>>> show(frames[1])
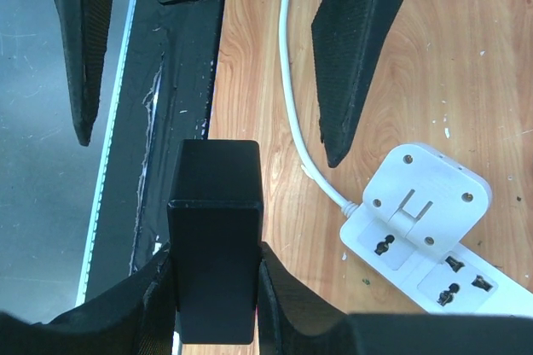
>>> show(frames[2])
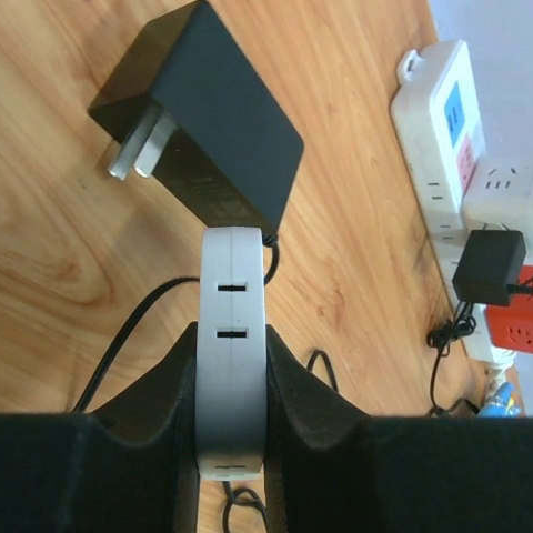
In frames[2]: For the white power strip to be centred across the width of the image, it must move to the left.
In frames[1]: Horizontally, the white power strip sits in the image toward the right.
